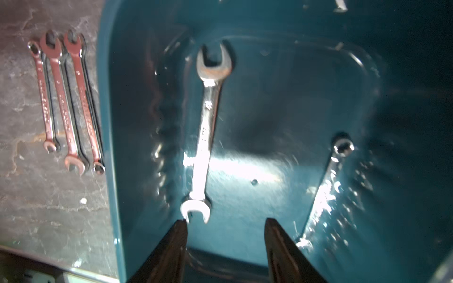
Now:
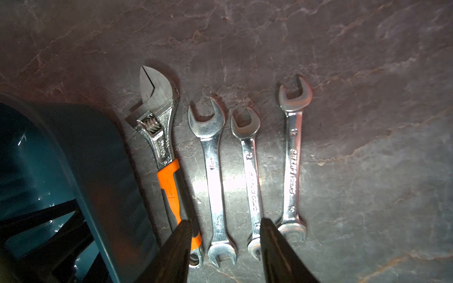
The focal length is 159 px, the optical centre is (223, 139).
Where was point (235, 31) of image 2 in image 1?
out of view
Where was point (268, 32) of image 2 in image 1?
out of view
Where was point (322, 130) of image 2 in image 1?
out of view
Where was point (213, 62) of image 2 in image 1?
out of view
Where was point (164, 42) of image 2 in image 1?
out of view
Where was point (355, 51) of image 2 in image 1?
out of view
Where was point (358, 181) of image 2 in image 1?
out of view
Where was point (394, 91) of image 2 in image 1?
out of view
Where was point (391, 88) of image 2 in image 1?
out of view
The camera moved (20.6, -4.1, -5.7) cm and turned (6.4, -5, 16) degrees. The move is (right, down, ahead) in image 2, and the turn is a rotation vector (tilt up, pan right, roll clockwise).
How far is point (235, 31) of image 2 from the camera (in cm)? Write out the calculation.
Match in image 1: out of view, so can't triangulate
Estimated depth ≈ 13.1 cm
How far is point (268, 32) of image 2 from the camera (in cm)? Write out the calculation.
Match in image 1: out of view, so can't triangulate
Estimated depth ≈ 12.8 cm
